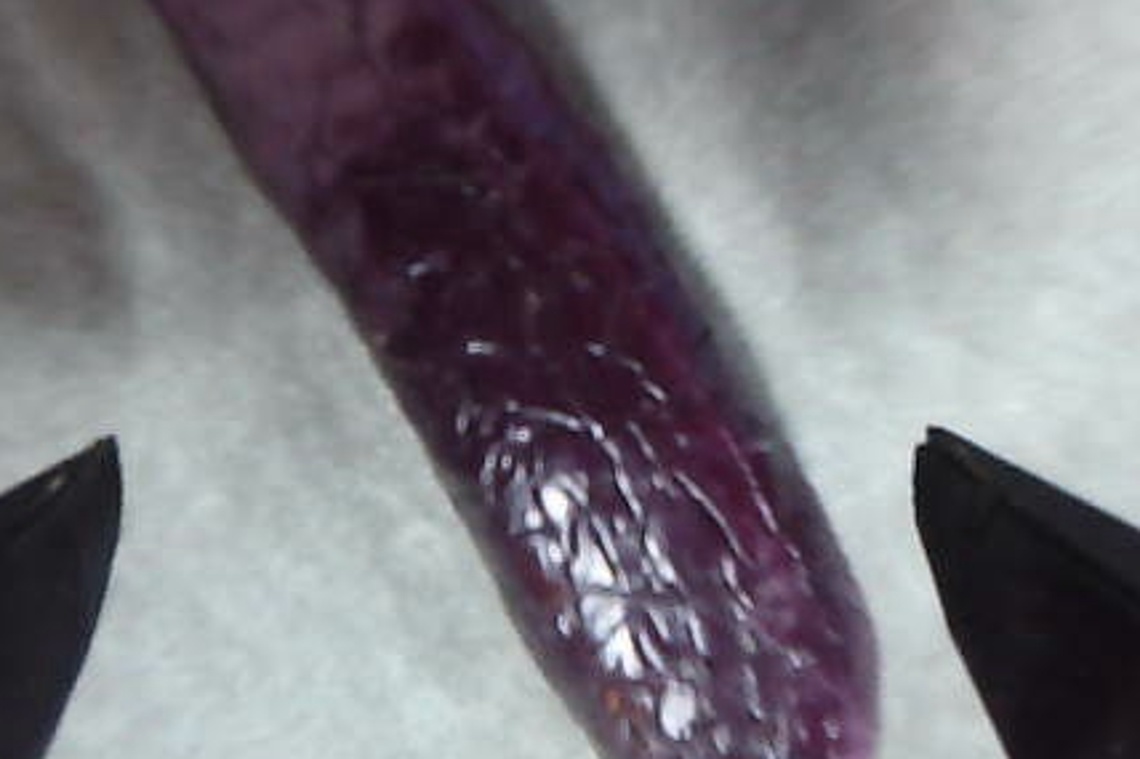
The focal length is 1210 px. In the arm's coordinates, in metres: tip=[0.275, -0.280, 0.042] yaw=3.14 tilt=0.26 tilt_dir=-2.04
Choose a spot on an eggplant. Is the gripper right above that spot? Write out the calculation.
Eggplant: at (504, 366)
Going straight down, the gripper lands at: (522, 474)
Offset right in the image: about -0.002 m
Offset up in the image: about 0.014 m
Image right, in the arm's axes = (cos(yaw), sin(yaw)) = (cos(3.14), sin(3.14)) = (-1.000, 0.002)
Image up, in the arm's axes = (-sin(yaw), cos(yaw)) = (-0.002, -1.000)
Move = offset right * image right + offset up * image up = -0.002 * (-1.000, 0.002) + 0.014 * (-0.002, -1.000) = (0.002, -0.014) m
Target = tip + move = (0.275, -0.280) + (0.002, -0.014) = (0.277, -0.294) m
Length of the move = sqrt(0.002^2 + (-0.014)^2) = 0.014 m
Lined up (within 0.02 m)? 0.014 < 0.02, so yes
